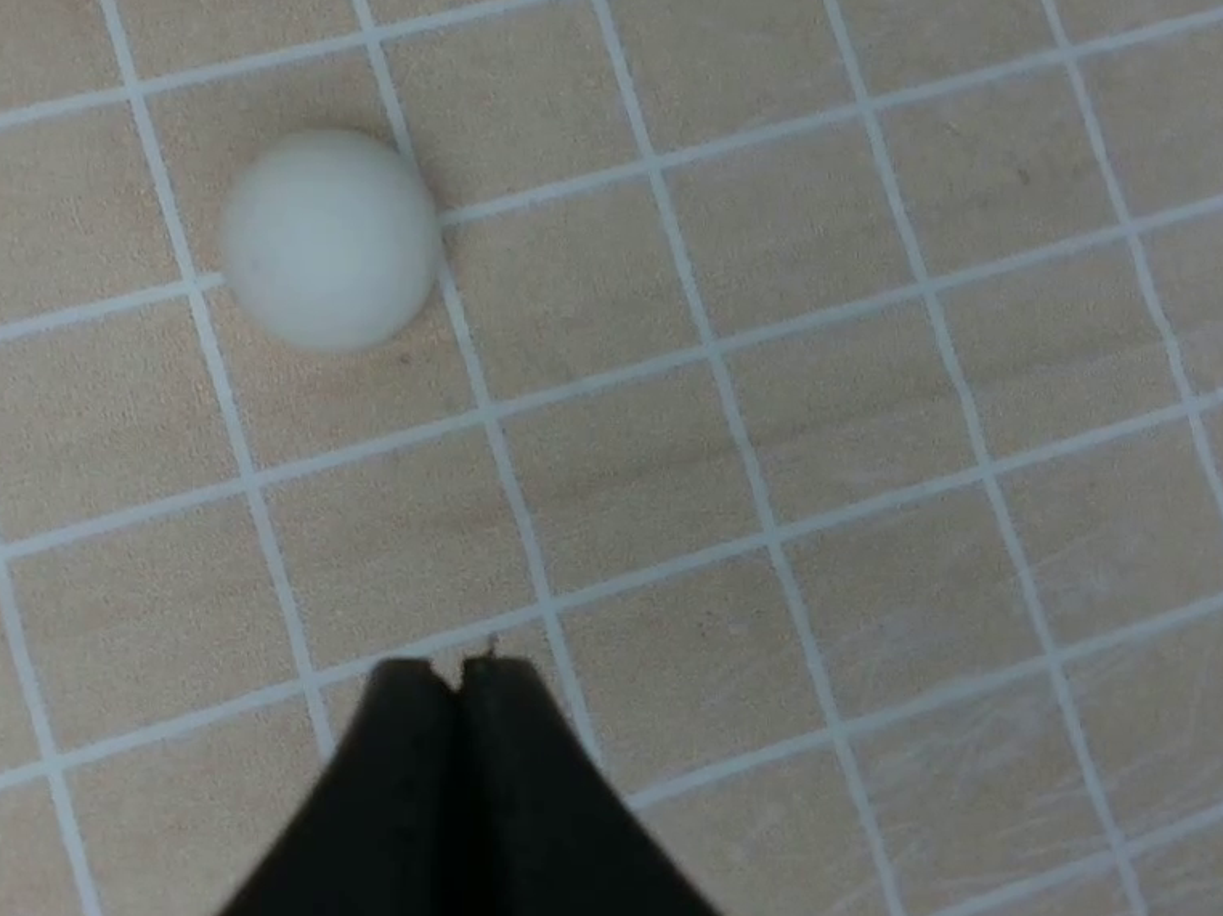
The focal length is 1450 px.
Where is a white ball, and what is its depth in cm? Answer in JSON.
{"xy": [333, 243], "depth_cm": 24.7}
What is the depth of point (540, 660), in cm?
27.6
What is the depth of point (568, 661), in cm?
27.7
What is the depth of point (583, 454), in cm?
28.3
